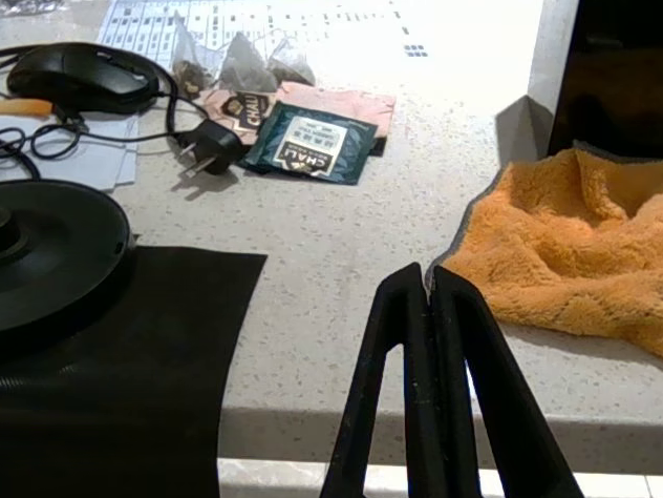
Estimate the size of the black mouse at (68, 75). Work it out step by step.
Actual size ≈ 10.5 cm
Opposite edges: (12, 69), (158, 85)
Size in the image = √((158 - 12)² + (85 - 69)²) = 147 px
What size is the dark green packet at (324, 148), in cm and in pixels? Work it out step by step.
Actual size ≈ 7.4 cm
Opposite edges: (258, 134), (366, 158)
Size in the image = √((366 - 258)² + (158 - 134)²) = 111 px
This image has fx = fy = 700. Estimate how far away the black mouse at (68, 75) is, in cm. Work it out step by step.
Distance from the camera = focal length × actual size / size in the image = 700 × 10.5 / 147 = 50.0 cm
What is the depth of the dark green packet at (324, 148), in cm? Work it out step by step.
Distance from the camera = focal length × actual size / size in the image = 700 × 7.4 / 111 = 46.7 cm
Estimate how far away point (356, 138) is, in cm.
47.8
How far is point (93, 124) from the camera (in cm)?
49.3
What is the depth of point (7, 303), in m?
0.331
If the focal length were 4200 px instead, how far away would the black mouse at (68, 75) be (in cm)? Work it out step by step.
Distance from the camera = focal length × actual size / size in the image = 4200 × 10.5 / 147 = 300.0 cm
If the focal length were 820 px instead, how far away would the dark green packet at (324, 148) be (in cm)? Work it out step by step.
Distance from the camera = focal length × actual size / size in the image = 820 × 7.4 / 111 = 54.7 cm
